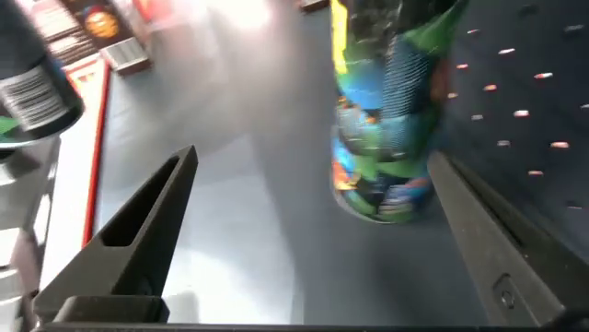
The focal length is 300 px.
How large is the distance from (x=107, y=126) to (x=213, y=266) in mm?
204

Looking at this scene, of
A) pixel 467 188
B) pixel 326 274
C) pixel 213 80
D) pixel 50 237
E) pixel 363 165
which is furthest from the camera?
pixel 213 80

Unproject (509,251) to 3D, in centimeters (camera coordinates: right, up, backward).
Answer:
(5.6, -2.2, -7.7)

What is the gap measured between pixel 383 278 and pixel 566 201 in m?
0.115

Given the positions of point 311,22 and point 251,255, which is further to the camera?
point 311,22

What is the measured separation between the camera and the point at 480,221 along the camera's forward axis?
8.9cm

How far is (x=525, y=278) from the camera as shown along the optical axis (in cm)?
7.2

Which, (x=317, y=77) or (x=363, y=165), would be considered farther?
(x=317, y=77)

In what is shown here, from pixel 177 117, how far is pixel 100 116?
3.60 inches

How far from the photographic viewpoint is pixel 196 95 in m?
0.314

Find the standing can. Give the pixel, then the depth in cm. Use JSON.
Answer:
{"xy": [391, 120], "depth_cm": 12.6}

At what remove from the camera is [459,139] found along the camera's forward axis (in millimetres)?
212

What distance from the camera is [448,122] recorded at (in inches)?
8.65

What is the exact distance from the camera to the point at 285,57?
0.324 m

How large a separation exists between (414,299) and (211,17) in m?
0.408

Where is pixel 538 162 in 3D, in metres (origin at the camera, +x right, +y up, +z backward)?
(0.151, 0.001, -0.182)

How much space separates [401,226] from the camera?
19.8 centimetres

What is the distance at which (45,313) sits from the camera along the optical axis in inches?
2.39
